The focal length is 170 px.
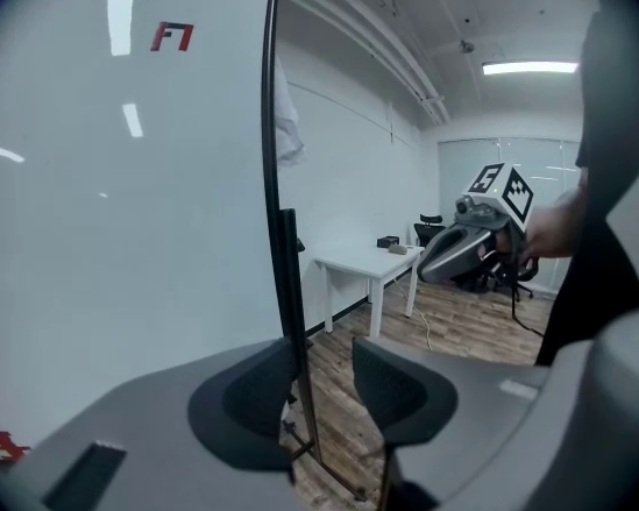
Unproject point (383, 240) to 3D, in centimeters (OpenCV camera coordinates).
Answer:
(63.7, -15.0, 168.8)

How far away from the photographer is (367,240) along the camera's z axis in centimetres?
194.4

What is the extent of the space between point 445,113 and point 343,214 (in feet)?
9.36

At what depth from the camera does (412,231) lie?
2.78 meters

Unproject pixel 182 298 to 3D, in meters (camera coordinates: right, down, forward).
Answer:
(-0.161, 0.051, 0.172)

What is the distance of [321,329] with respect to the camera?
1.70 m

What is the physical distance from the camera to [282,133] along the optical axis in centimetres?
25.1

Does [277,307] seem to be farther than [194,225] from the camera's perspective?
Yes

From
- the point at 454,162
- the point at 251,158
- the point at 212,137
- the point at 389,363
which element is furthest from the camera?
the point at 454,162

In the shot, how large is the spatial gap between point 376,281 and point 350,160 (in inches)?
47.71

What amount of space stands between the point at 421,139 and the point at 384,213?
219.6 cm

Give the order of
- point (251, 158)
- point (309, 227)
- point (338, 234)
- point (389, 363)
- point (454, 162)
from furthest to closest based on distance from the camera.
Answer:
point (454, 162) → point (338, 234) → point (309, 227) → point (251, 158) → point (389, 363)

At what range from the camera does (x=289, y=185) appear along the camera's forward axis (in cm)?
121.8

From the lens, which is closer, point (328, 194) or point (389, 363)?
point (389, 363)

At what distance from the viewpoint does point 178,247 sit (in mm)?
163

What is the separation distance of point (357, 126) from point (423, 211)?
218.9 centimetres

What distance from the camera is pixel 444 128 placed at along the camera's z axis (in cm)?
250.8

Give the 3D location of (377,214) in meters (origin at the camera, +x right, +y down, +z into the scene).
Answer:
(0.695, -0.486, 2.012)

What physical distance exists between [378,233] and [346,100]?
5.015 feet

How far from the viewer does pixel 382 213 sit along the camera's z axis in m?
2.08

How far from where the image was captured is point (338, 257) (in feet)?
4.72

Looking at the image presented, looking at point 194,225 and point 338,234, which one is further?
point 338,234

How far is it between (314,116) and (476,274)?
1604 mm
